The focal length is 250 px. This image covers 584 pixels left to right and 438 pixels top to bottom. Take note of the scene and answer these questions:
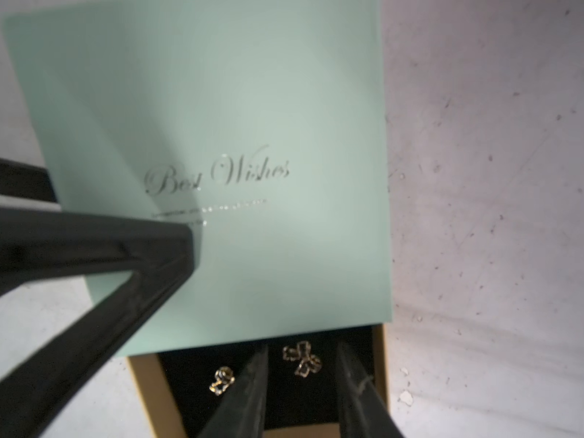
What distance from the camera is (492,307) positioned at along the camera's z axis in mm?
111

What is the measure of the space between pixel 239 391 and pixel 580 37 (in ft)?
0.56

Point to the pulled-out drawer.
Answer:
(142, 383)

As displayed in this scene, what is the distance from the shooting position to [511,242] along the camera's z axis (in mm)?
105

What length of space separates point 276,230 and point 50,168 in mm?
64

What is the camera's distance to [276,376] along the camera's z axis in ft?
0.36

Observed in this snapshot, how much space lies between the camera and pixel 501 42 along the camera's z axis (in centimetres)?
9.0

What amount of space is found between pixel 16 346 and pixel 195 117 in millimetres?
141

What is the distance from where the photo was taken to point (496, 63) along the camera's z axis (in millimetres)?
92

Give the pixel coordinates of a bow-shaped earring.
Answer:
(301,359)

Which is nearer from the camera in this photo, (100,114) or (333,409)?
(100,114)

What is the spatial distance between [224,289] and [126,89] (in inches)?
2.31

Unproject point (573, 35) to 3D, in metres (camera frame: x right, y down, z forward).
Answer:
(0.109, -0.066, 0.089)

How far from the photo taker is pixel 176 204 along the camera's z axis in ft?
0.24

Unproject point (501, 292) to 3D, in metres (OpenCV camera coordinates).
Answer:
(0.098, 0.032, 0.109)

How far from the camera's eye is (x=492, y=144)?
97 millimetres

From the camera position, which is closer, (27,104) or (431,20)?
(27,104)

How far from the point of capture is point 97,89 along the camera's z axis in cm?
6.9

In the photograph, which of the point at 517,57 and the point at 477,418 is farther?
the point at 477,418
